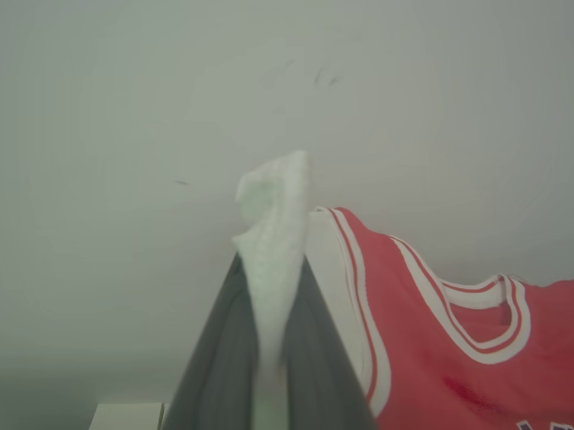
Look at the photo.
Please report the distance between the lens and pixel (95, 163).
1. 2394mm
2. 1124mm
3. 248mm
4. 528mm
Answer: 3
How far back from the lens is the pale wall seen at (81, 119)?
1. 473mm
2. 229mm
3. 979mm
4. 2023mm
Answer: 2
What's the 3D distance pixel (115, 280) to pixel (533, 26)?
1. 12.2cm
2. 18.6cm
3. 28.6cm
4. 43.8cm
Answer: 4
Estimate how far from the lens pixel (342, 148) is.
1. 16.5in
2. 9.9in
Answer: 2
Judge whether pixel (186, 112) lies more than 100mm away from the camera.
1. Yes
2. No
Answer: 1
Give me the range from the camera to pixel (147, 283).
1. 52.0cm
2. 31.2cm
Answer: 2
